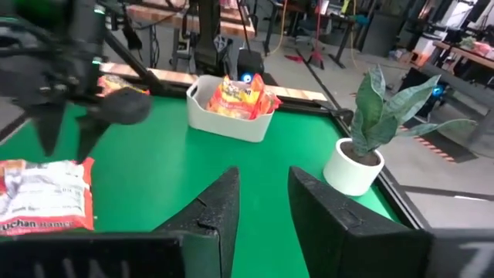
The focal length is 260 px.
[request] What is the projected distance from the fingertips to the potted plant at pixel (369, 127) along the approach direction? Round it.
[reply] Roughly 31 cm.
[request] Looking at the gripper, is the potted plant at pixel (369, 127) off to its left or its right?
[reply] Right, that's it.
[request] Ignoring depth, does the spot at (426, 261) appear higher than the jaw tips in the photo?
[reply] No.
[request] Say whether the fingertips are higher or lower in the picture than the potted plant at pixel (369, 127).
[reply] In the picture, the fingertips appear lower than the potted plant at pixel (369, 127).
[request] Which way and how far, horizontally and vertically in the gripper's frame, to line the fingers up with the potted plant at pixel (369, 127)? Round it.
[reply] Move the gripper 19 cm to the right and 7 cm down.
